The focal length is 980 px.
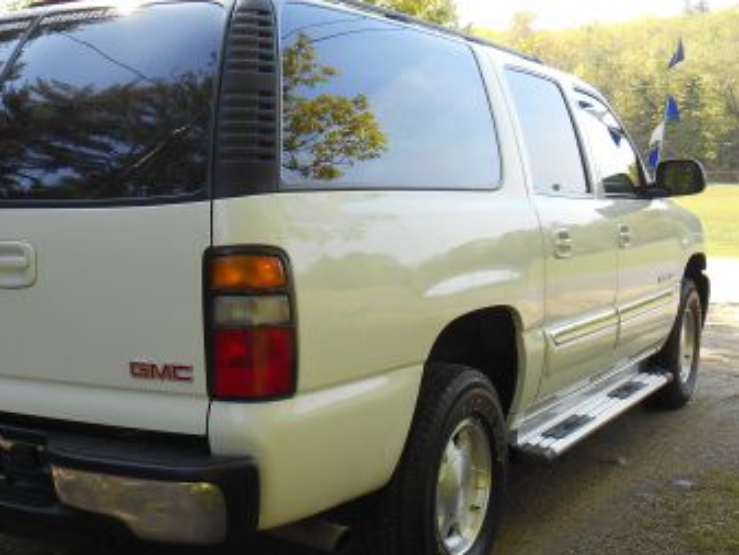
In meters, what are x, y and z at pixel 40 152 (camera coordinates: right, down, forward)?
(-0.97, -0.37, 2.85)

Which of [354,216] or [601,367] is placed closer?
[354,216]

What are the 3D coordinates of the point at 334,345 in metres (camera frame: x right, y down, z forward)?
(-0.10, 0.19, 2.76)

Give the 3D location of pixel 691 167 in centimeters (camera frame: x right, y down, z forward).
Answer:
(188, -63, 611)

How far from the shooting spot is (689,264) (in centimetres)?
693

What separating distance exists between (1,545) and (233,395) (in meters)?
2.02

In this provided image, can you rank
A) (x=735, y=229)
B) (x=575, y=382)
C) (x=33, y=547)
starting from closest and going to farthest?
(x=33, y=547)
(x=575, y=382)
(x=735, y=229)

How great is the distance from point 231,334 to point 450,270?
108cm

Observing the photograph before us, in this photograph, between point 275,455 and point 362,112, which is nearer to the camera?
point 275,455

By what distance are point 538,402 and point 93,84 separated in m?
2.41

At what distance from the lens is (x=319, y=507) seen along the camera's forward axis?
9.06 feet

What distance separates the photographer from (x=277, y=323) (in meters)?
2.57

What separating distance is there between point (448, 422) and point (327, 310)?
32.1 inches

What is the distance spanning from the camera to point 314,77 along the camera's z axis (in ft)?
9.81

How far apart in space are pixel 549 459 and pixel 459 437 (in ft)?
2.30

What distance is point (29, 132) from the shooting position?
9.53 ft

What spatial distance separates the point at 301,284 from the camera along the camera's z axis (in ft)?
8.66

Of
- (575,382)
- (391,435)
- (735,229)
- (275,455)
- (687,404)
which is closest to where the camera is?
(275,455)

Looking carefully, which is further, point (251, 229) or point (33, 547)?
point (33, 547)

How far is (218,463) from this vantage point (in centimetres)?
246

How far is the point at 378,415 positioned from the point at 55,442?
95 centimetres

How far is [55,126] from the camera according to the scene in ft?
9.43

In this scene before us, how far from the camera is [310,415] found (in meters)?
2.67
